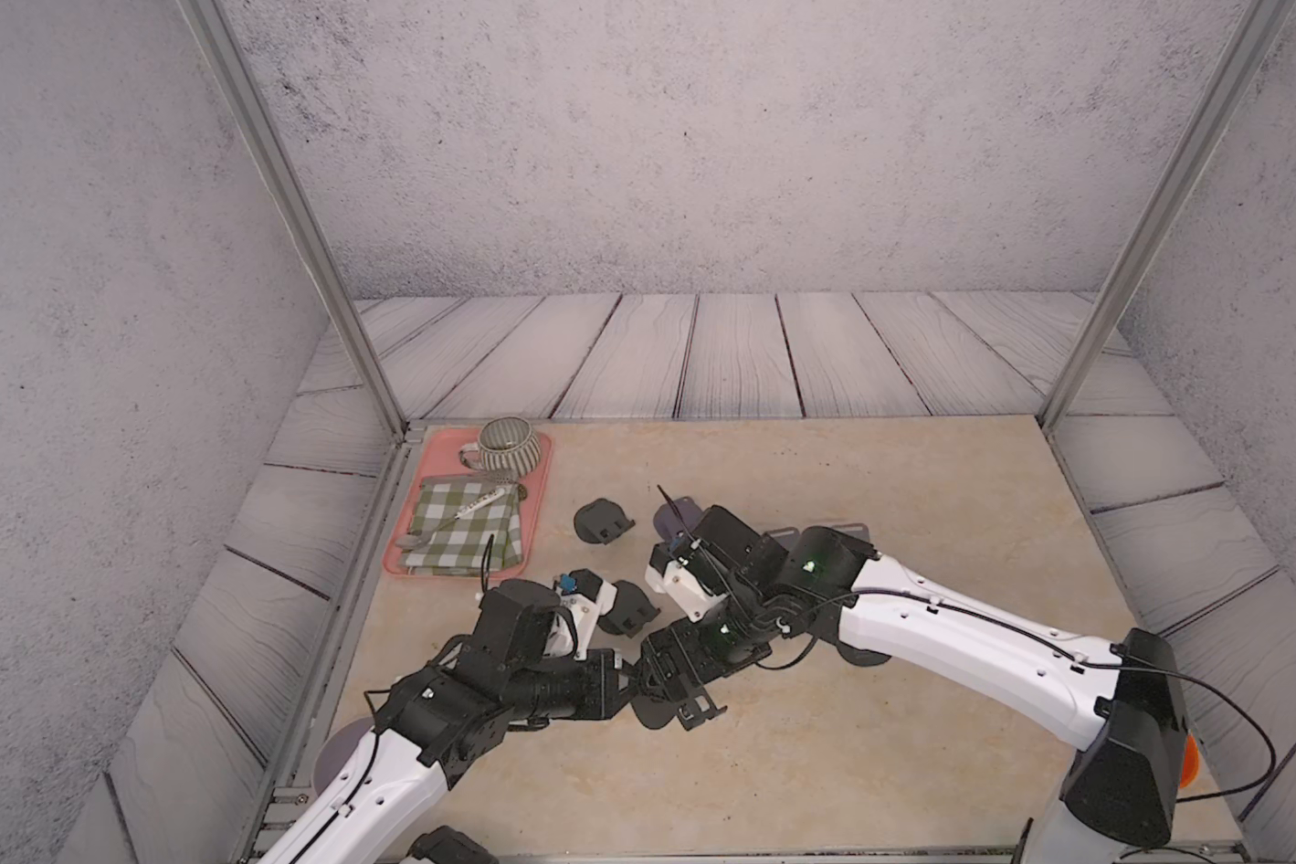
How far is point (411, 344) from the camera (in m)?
1.15
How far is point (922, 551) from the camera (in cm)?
106.6
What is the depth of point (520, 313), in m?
1.11
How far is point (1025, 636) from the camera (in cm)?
47.2
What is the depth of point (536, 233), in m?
1.00
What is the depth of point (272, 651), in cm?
90.6
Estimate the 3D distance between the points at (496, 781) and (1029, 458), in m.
0.98
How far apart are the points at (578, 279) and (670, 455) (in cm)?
32.7
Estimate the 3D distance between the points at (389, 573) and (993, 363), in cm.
103.6
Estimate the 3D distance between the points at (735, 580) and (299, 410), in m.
0.73
